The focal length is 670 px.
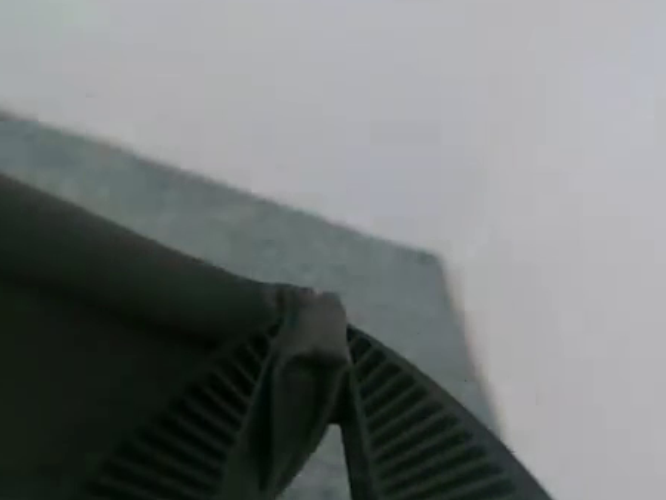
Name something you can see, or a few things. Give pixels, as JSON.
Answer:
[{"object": "shirt", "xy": [37, 335]}]

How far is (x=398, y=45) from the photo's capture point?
58.7 centimetres

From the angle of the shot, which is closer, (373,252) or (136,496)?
(136,496)

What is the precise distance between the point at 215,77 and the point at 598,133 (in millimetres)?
356

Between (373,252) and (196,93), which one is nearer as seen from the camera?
(196,93)

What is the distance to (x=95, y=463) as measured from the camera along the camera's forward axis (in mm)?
89

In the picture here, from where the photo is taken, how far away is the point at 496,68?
62.1 cm

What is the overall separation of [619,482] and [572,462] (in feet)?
0.160

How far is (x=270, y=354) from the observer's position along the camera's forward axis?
11.7 cm

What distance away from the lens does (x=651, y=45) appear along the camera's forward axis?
0.572m

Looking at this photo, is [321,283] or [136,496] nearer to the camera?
[136,496]

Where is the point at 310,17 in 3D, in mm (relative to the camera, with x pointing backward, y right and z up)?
(-556, -19, 197)

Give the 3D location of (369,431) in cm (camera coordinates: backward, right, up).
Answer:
(-10.0, 0.5, -2.7)

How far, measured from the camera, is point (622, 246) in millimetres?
582

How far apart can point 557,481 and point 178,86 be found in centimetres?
49.9

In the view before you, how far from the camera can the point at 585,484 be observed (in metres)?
0.599

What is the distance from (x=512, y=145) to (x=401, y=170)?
12.2 cm

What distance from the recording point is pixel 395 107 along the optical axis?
639 mm
